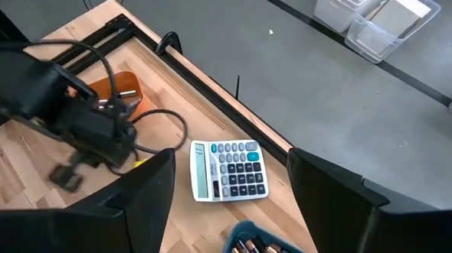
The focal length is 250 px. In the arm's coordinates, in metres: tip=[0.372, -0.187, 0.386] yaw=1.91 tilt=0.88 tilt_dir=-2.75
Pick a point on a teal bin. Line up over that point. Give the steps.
Teal bin: at (245, 230)
Going straight down, the gripper lands at: (231, 230)
Gap right in the image ≈ 0.024 m
Gap up in the image ≈ 0.003 m
Image right, in the arm's axes = (cos(yaw), sin(yaw)) = (cos(1.91), sin(1.91)) = (-0.333, 0.943)
Image up, in the arm's axes = (-sin(yaw), cos(yaw)) = (-0.943, -0.333)
Move = gap right · image right + gap up · image up = 0.024 · (-0.333, 0.943) + 0.003 · (-0.943, -0.333) = (-0.011, 0.022) m
New position = tip + move = (0.372, -0.187) + (-0.011, 0.022) = (0.361, -0.165) m
Distance to move = √((-0.011)² + 0.022²) = 0.025 m
Lined up before moving (within 0.02 m)? 0.025 ≥ 0.02, so no
